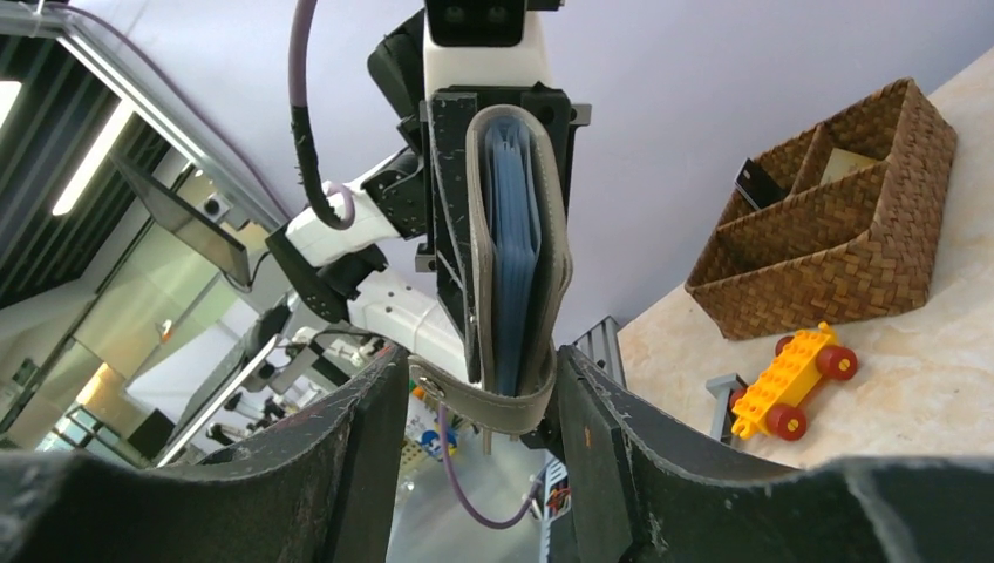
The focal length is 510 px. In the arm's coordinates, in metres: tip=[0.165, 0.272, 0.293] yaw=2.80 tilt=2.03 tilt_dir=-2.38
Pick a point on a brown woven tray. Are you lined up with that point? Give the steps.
Brown woven tray: pixel (819, 258)
Where the gripper would land if lowered straight down: (498, 370)
Gap right in the picture ≈ 0.189 m
Gap up in the picture ≈ 0.266 m
Picture right, in the arm's axes = (cos(yaw), sin(yaw)) = (cos(2.80), sin(2.80)) = (-0.942, 0.335)
Picture up, in the arm's axes = (-sin(yaw), cos(yaw)) = (-0.335, -0.942)
Move = gap right × picture right + gap up × picture up = 0.189 × (-0.942, 0.335) + 0.266 × (-0.335, -0.942) = (-0.267, -0.187) m
New position = tip + move = (0.165, 0.272) + (-0.267, -0.187) = (-0.102, 0.085) m
Length of the move = √((-0.267)² + (-0.187)²) = 0.326 m
Lined up (within 0.02 m)? 0.326 ≥ 0.02, so no
